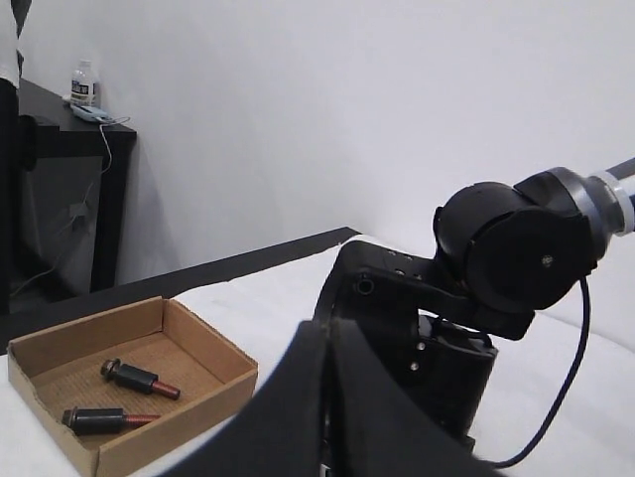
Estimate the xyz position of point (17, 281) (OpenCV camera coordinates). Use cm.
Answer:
(-110.5, 23.7, 181.7)

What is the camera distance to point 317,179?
3.348 feet

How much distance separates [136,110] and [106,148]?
13.3 centimetres

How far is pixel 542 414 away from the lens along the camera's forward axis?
1.783ft

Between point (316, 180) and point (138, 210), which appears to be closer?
point (316, 180)

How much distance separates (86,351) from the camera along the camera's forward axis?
48.0cm

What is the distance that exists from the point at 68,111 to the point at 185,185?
46.1cm

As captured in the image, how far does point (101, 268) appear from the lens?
1543 mm

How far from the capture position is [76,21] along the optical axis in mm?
1501

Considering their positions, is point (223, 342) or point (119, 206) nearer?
point (223, 342)

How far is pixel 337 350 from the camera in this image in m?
0.099

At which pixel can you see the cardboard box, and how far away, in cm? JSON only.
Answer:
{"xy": [213, 350], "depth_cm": 49.5}

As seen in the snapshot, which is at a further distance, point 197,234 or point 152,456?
point 197,234

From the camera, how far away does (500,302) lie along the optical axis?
26.3 centimetres

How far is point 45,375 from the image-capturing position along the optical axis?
0.447 metres

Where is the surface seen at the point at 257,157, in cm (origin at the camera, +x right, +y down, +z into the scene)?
(-13.9, -13.6, 111.7)

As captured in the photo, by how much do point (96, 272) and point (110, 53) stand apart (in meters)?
0.665

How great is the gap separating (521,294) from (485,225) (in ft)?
0.138
